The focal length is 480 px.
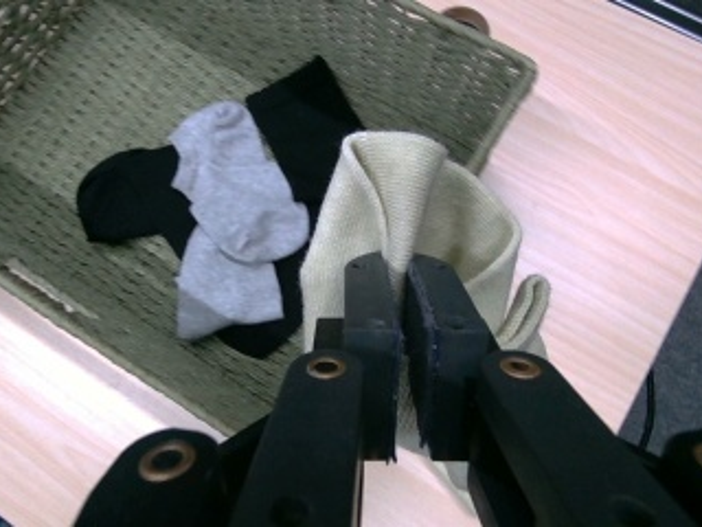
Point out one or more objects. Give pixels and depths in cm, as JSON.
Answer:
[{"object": "cream sock", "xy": [415, 209], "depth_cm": 11.7}, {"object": "grey sock", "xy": [229, 198], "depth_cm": 35.6}, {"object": "black sock", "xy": [299, 113], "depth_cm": 38.3}]

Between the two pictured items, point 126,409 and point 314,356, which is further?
point 126,409

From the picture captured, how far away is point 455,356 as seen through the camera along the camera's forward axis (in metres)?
0.079

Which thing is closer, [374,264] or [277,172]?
[374,264]

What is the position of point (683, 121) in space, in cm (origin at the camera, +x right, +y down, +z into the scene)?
(26.2, -11.1, 37.2)

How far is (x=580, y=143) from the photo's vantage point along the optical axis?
14.74 inches

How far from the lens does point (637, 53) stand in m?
0.384

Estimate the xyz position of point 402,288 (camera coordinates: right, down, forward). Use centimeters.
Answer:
(1.3, 0.6, 11.6)

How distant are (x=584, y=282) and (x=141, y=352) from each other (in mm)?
310

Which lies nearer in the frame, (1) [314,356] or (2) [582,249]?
(1) [314,356]

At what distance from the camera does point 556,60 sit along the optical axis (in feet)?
1.274

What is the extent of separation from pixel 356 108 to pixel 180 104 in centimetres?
14.8

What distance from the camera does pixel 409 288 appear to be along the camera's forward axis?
0.357ft

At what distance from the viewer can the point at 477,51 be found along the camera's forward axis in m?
0.275

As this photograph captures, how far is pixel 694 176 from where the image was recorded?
1.193ft

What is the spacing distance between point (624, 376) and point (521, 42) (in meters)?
0.275

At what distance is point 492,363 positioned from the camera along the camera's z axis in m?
0.075

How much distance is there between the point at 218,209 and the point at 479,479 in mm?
309
